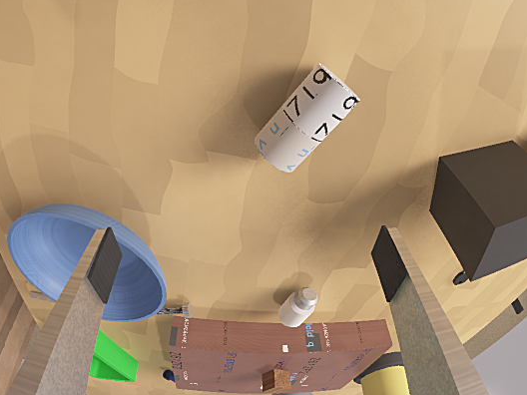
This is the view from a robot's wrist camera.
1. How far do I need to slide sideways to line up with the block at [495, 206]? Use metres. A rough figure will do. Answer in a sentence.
The lateral shift required before the jaws line up with the block at [495, 206] is 0.14 metres to the right.
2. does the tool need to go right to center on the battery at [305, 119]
yes
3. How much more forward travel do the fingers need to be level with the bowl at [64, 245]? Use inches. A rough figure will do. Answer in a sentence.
Counting only the direction the gripper points, the bowl at [64, 245] is ahead of the jaw tips by 3 inches.
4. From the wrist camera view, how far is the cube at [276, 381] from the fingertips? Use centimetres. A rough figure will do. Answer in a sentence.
Right now, the cube at [276, 381] is 26 centimetres from the gripper tips.
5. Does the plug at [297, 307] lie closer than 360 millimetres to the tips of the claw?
yes
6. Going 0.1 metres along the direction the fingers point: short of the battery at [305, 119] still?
no
